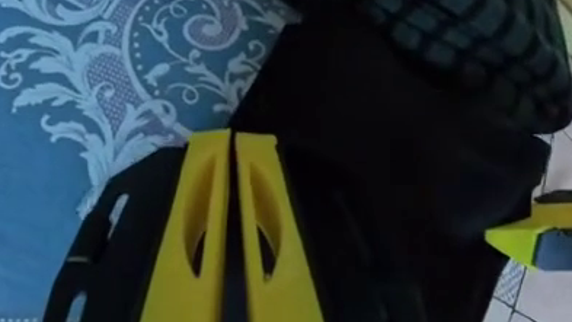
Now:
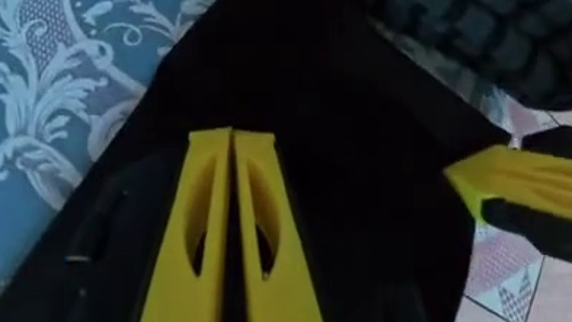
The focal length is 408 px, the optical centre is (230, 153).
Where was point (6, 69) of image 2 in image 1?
[83, 129]
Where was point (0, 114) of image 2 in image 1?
[84, 170]
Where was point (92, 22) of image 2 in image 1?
[154, 83]
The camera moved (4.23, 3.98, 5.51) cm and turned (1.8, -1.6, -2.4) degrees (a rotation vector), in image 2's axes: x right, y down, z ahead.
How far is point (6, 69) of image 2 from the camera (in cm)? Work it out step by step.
Match in image 1: (83, 129)
Lens distortion: too large to triangulate
Depth by eye ≈ 22.7 cm
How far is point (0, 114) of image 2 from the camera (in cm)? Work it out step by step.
Match in image 1: (84, 170)
Lens distortion: too large to triangulate
Depth by eye ≈ 22.1 cm
